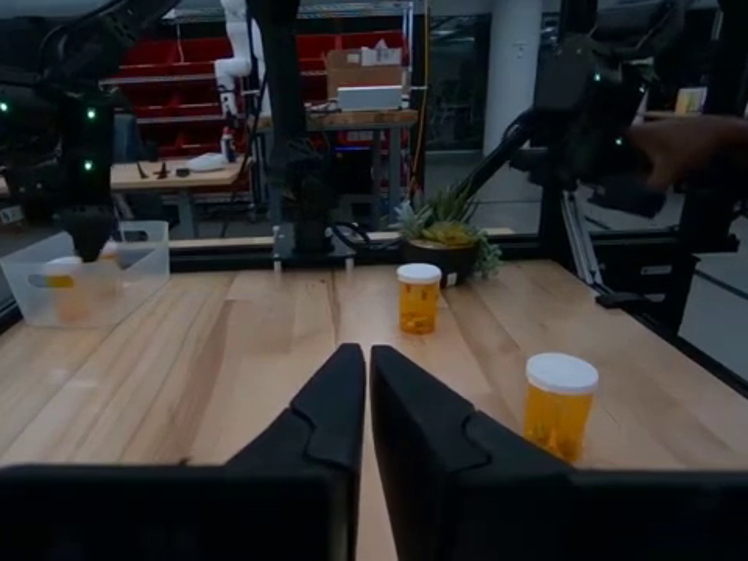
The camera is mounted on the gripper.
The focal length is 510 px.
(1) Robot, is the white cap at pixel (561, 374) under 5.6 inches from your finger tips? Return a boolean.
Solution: false
